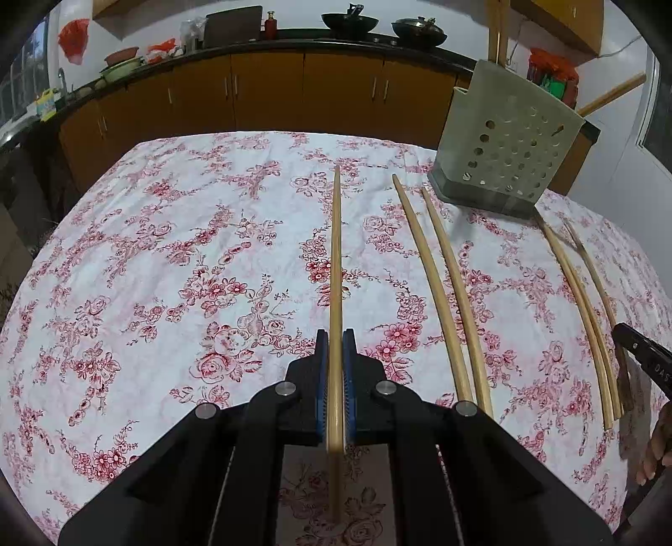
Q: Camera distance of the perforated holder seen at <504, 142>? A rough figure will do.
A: 17cm.
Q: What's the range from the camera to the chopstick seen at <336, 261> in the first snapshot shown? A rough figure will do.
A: 16cm.
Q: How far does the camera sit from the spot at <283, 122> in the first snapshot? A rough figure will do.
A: 117cm.
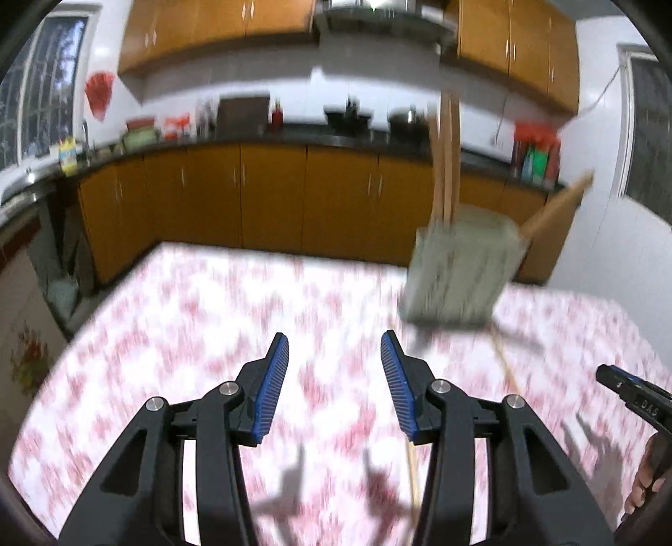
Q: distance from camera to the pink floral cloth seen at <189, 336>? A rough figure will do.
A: 26cm.
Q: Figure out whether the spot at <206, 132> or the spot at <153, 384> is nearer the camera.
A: The spot at <153, 384>.
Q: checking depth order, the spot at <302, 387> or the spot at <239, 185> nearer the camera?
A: The spot at <302, 387>.
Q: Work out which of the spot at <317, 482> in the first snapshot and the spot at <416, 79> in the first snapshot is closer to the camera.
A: The spot at <317, 482> in the first snapshot.
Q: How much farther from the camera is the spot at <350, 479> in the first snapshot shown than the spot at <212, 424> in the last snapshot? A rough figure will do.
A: 3cm.
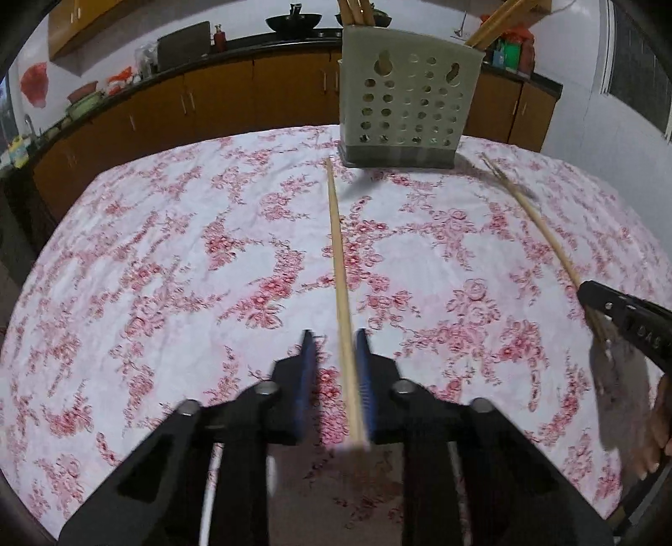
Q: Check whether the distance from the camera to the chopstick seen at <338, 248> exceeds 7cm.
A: Yes.
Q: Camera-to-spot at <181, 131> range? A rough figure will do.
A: 109cm.
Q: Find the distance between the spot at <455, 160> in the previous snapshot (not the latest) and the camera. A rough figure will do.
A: 17cm.
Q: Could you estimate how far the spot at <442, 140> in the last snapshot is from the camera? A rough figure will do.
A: 23cm.
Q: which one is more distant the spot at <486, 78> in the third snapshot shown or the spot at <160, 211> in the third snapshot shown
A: The spot at <486, 78> in the third snapshot shown.
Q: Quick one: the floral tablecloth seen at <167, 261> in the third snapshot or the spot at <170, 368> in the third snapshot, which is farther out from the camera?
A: The floral tablecloth seen at <167, 261> in the third snapshot.
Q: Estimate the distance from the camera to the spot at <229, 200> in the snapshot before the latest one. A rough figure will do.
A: 139cm.
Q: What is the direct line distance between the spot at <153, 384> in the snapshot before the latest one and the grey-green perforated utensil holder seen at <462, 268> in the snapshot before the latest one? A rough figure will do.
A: 35cm.
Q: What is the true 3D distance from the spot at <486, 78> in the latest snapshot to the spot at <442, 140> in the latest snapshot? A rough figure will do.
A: 140cm.
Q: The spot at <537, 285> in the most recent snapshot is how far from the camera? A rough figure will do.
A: 15cm.
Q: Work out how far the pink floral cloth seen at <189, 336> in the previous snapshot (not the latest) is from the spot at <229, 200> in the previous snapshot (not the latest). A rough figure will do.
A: 131cm.
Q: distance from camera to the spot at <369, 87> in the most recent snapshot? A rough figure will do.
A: 18cm.
